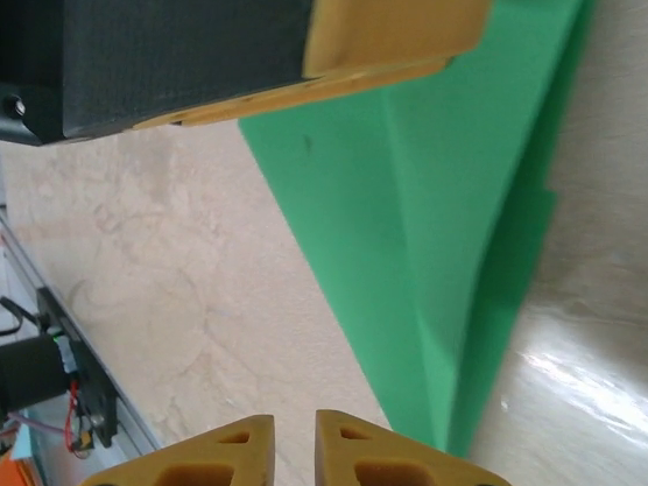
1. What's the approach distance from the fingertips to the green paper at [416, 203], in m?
0.054 m
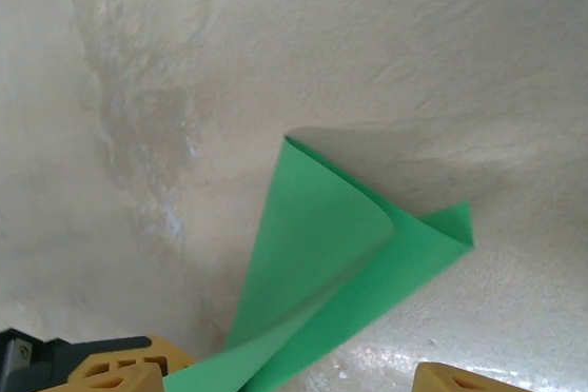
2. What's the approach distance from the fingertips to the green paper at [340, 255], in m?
0.064 m
